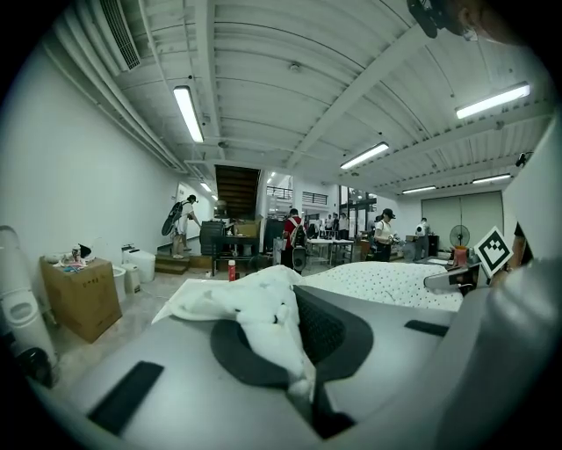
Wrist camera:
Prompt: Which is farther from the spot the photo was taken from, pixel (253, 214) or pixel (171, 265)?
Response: pixel (253, 214)

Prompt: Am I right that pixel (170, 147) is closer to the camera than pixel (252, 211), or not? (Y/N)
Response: Y

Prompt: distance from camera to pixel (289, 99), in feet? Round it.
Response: 5 ft

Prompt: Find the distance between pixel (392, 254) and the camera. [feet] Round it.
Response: 15 ft

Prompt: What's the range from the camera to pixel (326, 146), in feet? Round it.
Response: 8 ft

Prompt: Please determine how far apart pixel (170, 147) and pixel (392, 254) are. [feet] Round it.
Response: 27 ft

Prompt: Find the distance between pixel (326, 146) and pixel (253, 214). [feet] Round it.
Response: 10 ft

